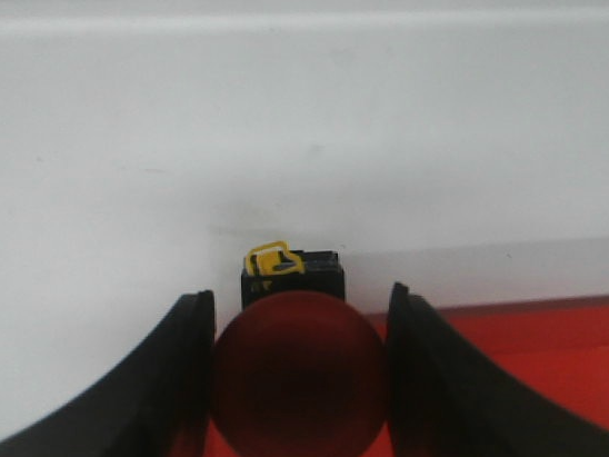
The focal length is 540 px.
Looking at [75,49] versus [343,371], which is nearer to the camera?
[343,371]

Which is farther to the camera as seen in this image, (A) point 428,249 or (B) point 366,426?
(A) point 428,249

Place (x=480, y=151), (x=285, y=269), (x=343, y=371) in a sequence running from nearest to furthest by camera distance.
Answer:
(x=343, y=371) → (x=285, y=269) → (x=480, y=151)

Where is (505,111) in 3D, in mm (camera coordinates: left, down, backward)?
(-108, -63, -293)

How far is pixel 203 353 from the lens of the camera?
0.114 meters

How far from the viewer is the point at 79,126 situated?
0.270 meters

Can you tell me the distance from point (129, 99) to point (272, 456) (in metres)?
0.214

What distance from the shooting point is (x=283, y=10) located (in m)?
0.283

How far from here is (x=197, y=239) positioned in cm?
27.4

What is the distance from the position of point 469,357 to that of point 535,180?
0.739 ft

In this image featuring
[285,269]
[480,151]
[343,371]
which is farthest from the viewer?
[480,151]

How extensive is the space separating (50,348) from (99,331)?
0.92 inches

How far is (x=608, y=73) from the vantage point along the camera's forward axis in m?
0.297

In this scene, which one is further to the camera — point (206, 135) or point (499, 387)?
point (206, 135)

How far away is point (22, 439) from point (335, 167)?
8.95 inches

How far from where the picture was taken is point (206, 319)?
0.117 m

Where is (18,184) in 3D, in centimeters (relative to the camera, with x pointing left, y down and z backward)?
(13.9, -2.2, -26.6)

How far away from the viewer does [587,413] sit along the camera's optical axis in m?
0.284

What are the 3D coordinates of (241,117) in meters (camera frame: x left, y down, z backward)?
(0.032, -0.057, -0.279)

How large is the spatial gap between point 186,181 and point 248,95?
0.181 ft

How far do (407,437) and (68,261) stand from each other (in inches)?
8.29

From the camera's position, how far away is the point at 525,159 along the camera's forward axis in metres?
0.292

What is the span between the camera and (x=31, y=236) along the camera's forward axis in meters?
0.265
